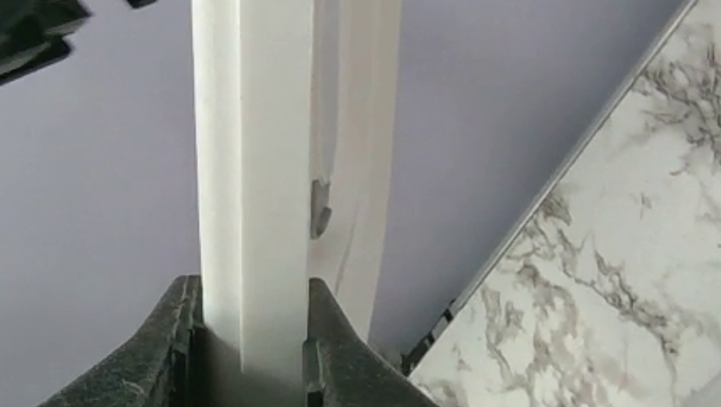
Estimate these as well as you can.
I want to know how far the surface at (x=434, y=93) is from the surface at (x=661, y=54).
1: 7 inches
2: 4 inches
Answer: 1: 7 inches
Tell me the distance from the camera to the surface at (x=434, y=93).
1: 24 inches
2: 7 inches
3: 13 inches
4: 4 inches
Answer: 1: 24 inches
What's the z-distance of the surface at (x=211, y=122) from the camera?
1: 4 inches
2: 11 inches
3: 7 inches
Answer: 1: 4 inches
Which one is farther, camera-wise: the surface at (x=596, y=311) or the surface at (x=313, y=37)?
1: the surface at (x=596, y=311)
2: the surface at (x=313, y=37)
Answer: 1: the surface at (x=596, y=311)
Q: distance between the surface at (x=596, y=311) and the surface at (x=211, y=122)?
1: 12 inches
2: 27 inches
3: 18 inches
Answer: 3: 18 inches
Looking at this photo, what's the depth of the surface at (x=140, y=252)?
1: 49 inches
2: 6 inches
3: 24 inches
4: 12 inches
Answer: 3: 24 inches
